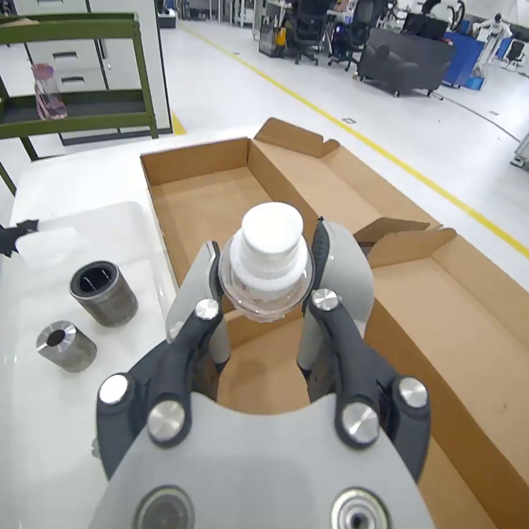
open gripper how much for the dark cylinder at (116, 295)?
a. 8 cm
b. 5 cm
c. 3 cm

b.

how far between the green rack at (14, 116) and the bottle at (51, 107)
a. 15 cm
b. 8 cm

a.

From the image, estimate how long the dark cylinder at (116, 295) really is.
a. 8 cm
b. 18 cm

a.

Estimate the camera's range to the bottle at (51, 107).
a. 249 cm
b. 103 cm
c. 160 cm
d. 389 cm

b.

